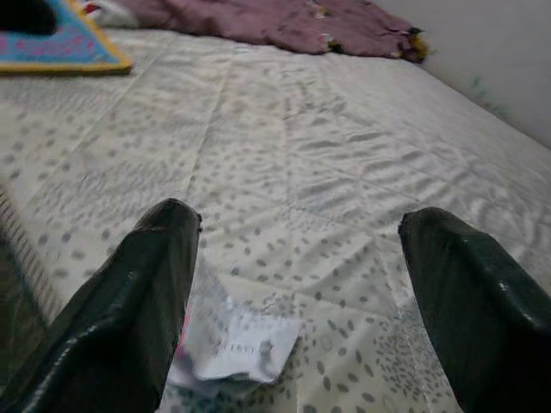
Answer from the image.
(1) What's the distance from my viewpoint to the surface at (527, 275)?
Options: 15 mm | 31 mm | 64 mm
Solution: 64 mm
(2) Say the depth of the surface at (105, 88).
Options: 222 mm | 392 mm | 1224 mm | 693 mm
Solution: 392 mm
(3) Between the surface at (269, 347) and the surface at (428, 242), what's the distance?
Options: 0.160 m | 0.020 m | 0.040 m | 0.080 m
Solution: 0.160 m
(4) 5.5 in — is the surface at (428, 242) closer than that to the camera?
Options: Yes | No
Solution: Yes
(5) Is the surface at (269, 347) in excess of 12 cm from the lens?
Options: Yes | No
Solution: Yes
